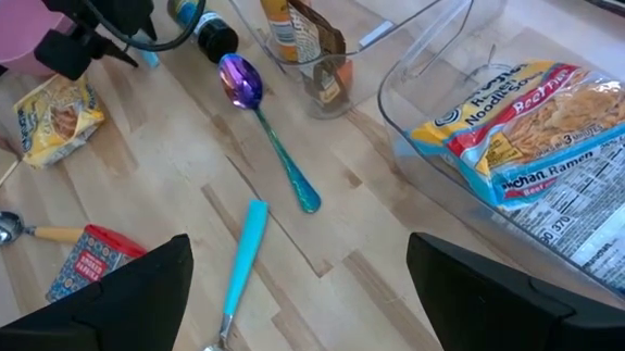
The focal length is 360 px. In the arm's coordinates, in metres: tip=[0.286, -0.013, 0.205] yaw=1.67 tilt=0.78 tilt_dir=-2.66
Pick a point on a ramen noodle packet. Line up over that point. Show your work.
Ramen noodle packet: at (539, 121)
Where the gripper would land: (376, 297)
Gap right in the picture ≈ 0.126 m
Gap up in the picture ≈ 0.111 m
Picture right, in the arm's axes = (cos(yaw), sin(yaw)) = (cos(1.67), sin(1.67)) = (-0.099, 0.995)
Picture up, in the arm's axes = (-sin(yaw), cos(yaw)) = (-0.995, -0.099)
Move = gap right * picture right + gap up * picture up = 0.126 * (-0.099, 0.995) + 0.111 * (-0.995, -0.099) = (-0.123, 0.114) m
New position = tip + move = (0.286, -0.013) + (-0.123, 0.114) = (0.163, 0.101) m
Length of the move = sqrt((-0.123)^2 + 0.114^2) = 0.168 m
Lined up before moving (within 0.02 m)? 0.168 >= 0.02, so no
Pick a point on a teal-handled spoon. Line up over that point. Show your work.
Teal-handled spoon: at (241, 82)
Where the gripper would land: (376, 297)
Gap right in the picture ≈ -0.117 m
Gap up in the picture ≈ 0.225 m
Picture right, in the arm's axes = (cos(yaw), sin(yaw)) = (cos(1.67), sin(1.67)) = (-0.099, 0.995)
Picture up, in the arm's axes = (-sin(yaw), cos(yaw)) = (-0.995, -0.099)
Move = gap right * picture right + gap up * picture up = -0.117 * (-0.099, 0.995) + 0.225 * (-0.995, -0.099) = (-0.212, -0.139) m
New position = tip + move = (0.286, -0.013) + (-0.212, -0.139) = (0.074, -0.152) m
Length of the move = sqrt((-0.212)^2 + (-0.139)^2) = 0.254 m
Lined up before moving (within 0.02 m)? 0.254 >= 0.02, so no
